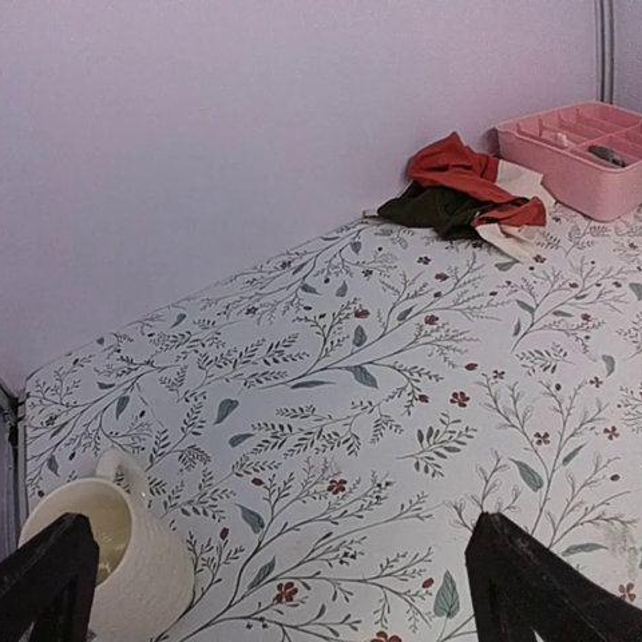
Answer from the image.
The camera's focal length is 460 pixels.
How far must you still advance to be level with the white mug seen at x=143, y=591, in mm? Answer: Around 78 mm to go.
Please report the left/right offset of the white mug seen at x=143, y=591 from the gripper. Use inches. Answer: Around 3.3 in to the left.
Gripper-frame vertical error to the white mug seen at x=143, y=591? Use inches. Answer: You'd move 6.6 in down.
